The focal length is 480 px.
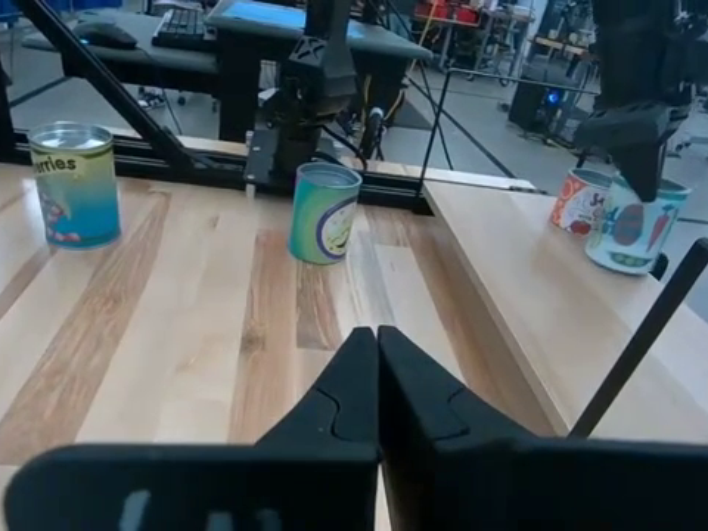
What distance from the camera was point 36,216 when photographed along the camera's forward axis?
1.555 ft

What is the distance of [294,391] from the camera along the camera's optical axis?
336 millimetres

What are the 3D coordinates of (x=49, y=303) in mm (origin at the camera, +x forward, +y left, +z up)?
(366, 247, -30)

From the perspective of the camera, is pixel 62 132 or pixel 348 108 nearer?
pixel 62 132

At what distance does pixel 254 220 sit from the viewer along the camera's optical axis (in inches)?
21.58

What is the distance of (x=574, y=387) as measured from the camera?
32.8 cm

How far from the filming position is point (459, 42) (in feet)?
14.548

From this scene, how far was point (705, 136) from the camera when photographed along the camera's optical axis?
4.748 m

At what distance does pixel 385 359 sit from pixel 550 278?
0.413 meters

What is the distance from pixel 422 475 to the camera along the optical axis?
0.065 metres

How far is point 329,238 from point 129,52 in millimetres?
769

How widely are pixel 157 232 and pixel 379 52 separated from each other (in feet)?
2.444

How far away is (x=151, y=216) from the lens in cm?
51.4

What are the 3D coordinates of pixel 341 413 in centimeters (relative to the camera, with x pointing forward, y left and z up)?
(6.4, 0.2, -2.0)

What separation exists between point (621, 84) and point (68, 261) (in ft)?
1.620

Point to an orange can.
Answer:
(568, 199)

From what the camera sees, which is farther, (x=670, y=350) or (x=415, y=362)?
(x=670, y=350)

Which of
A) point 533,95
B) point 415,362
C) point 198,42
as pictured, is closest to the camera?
point 415,362
